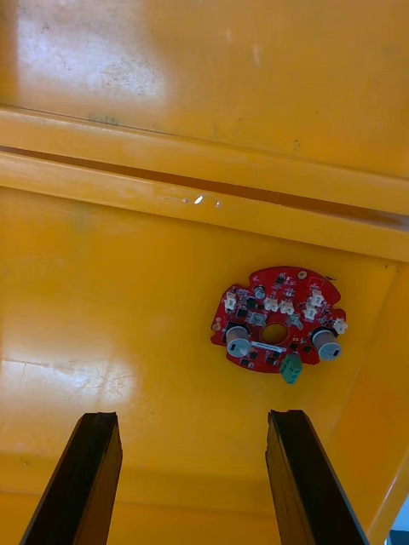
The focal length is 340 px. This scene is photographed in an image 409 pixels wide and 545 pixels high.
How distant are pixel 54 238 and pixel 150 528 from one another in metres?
0.259

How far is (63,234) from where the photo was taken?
222 mm

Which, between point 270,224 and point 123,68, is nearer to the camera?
point 270,224

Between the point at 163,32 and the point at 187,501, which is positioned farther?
the point at 187,501

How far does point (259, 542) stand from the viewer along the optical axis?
288 millimetres

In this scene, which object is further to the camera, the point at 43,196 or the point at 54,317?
the point at 54,317

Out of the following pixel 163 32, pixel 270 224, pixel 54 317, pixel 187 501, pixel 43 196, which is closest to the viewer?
pixel 270 224

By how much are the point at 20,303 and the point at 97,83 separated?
0.155 metres

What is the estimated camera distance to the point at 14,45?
18.8cm

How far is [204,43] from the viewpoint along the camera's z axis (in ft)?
0.628

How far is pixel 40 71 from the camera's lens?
192 mm

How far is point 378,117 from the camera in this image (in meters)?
0.207

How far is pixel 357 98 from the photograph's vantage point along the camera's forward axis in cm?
20.4

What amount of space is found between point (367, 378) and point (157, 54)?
26.7 centimetres

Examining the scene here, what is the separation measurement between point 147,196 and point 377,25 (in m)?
0.171

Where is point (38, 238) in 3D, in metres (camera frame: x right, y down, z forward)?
(-0.105, -0.017, 0.222)

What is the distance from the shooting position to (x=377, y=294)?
0.801 ft

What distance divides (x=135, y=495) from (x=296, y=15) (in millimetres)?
380

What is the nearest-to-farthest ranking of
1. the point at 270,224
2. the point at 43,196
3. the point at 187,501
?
the point at 270,224 → the point at 43,196 → the point at 187,501

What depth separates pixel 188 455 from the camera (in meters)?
0.283

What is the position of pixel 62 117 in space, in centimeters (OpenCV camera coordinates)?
(-8.0, -8.9, 20.0)

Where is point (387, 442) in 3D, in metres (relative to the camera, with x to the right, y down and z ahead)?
(0.132, 0.123, 0.228)

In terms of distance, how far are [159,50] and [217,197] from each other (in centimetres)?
10.4
